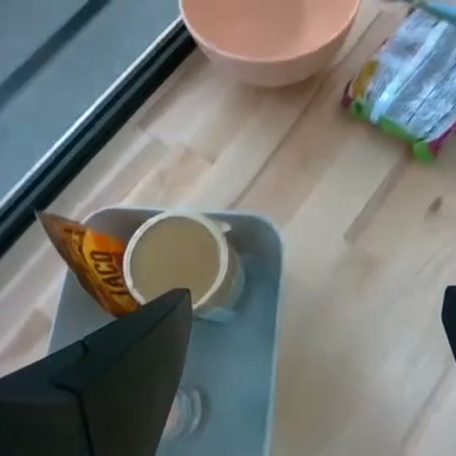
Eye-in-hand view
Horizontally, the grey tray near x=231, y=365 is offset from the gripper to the left.
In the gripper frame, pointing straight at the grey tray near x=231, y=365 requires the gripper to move down.
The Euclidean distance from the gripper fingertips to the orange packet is 19.6 centimeters.
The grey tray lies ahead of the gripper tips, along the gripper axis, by 16.3 centimeters.
